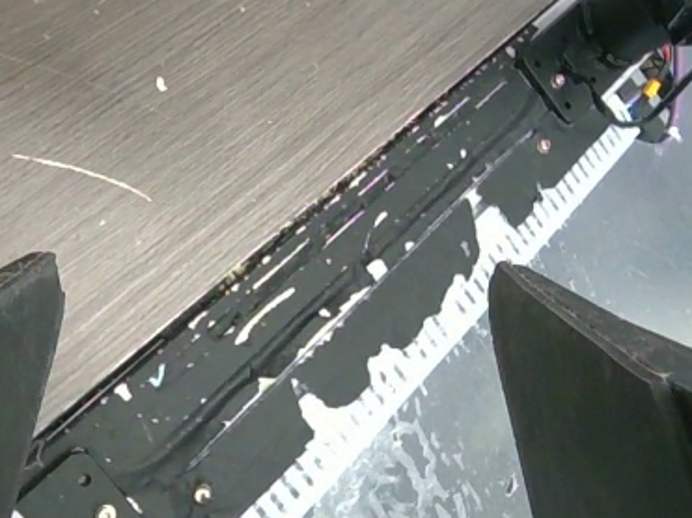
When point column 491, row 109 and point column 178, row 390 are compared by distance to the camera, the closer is point column 178, row 390.
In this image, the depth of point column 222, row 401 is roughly 42.0cm.
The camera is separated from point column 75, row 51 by 40.4cm.
